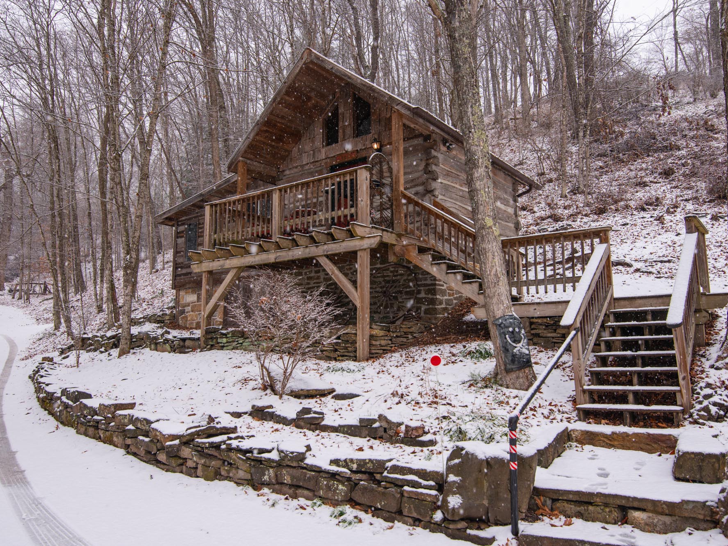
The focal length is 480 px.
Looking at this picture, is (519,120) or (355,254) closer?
(355,254)

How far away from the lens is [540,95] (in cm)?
2660

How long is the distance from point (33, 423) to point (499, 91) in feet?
90.5

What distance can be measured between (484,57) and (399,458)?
16148 mm

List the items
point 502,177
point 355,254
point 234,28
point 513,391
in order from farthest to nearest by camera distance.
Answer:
point 234,28
point 502,177
point 355,254
point 513,391

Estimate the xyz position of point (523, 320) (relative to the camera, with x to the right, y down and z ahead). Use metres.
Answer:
(2.84, 0.84, 8.44)

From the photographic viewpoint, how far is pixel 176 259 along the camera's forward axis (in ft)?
59.2

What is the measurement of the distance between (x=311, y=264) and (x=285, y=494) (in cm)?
835

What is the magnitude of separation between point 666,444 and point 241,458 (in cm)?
462

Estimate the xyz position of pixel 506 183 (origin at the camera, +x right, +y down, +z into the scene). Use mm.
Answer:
(4346, -2723, 14521)

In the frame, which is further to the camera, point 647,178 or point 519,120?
point 519,120

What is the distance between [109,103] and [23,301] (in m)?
27.7

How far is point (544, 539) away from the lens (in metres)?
3.61

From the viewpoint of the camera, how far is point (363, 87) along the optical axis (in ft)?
35.3

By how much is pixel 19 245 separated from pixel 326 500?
143 feet

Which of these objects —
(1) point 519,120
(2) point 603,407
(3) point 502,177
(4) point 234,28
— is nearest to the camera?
(2) point 603,407

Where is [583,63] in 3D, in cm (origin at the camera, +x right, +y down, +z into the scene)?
(838, -802, 1811)

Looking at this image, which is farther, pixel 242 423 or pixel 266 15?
pixel 266 15

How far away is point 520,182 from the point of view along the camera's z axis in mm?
15082

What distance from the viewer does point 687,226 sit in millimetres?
6879

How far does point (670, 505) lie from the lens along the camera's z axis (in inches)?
139

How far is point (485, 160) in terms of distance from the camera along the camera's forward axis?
715cm

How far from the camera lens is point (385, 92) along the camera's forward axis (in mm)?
10124
